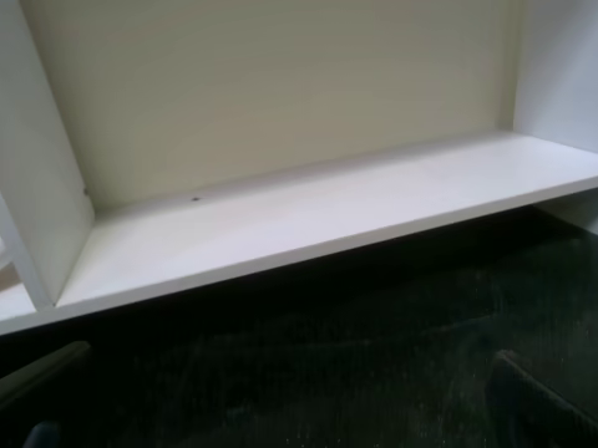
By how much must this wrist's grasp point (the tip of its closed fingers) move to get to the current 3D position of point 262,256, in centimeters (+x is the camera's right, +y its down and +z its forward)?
(-2.8, -0.4, 21.8)

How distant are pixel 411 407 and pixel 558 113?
381 millimetres

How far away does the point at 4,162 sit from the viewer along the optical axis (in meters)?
0.273

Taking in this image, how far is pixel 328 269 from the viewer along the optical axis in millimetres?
426

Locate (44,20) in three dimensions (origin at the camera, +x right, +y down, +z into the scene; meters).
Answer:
(-0.240, -0.192, 0.379)

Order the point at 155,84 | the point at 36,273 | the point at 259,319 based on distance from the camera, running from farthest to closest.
the point at 155,84, the point at 259,319, the point at 36,273

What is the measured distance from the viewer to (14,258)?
275 mm

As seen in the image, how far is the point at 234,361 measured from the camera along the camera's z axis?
33.1 cm

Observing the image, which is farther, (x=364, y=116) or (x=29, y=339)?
(x=364, y=116)

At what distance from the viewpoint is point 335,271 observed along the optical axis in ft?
1.383

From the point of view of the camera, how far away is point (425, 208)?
0.353m

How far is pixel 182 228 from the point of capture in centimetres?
38.6

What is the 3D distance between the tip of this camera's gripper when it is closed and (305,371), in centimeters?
22.9

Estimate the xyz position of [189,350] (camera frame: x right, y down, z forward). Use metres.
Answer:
(-0.095, 0.110, 0.350)

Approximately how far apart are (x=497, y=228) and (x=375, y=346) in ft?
0.729

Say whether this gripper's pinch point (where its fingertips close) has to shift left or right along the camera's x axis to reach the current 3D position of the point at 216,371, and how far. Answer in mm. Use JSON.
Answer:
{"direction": "left", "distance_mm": 66}

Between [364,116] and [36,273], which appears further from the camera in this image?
[364,116]

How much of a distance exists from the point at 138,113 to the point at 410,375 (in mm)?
366

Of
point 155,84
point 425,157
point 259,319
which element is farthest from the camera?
point 425,157

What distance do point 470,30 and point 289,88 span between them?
22.8 centimetres

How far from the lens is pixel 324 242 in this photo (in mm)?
322

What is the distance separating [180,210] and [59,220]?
11.5 cm

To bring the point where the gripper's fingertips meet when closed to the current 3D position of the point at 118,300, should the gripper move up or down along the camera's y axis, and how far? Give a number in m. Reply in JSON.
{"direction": "down", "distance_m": 0.027}

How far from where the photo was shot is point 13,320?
0.929ft

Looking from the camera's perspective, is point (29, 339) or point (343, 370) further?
point (29, 339)

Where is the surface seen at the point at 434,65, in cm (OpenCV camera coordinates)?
(16.2, -19.0, 49.0)

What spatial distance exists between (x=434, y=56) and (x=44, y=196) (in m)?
0.437
